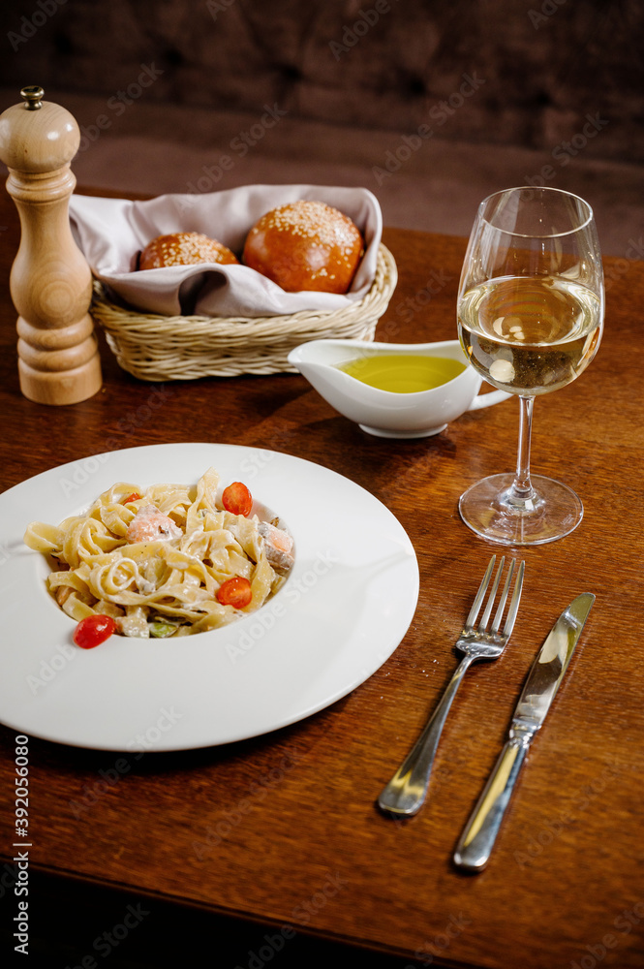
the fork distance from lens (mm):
765
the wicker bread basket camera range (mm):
986
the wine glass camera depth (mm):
810
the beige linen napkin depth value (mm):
1135
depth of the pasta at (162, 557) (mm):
791
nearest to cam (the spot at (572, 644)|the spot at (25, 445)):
spot at (572, 644)
